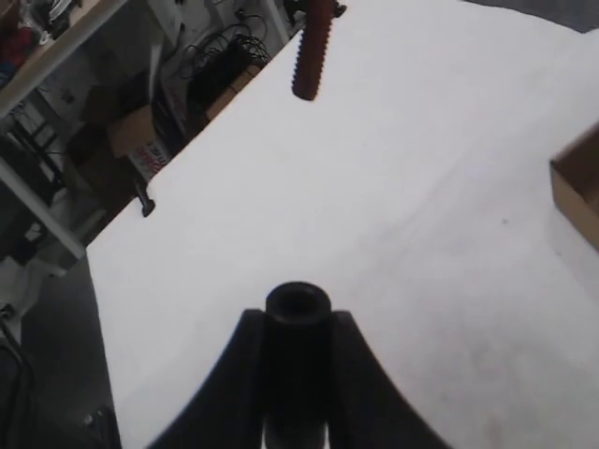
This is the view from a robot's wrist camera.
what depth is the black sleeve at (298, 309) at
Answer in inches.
Maybe 4.4 in.

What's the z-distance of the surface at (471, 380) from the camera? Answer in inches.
About 12.3 in from the camera.

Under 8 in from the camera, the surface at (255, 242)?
No.

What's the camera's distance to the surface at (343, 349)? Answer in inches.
4.0 in or so.

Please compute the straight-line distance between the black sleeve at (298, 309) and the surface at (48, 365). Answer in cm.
~51.2 cm

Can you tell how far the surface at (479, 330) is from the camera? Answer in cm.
Roughly 32.8 cm.

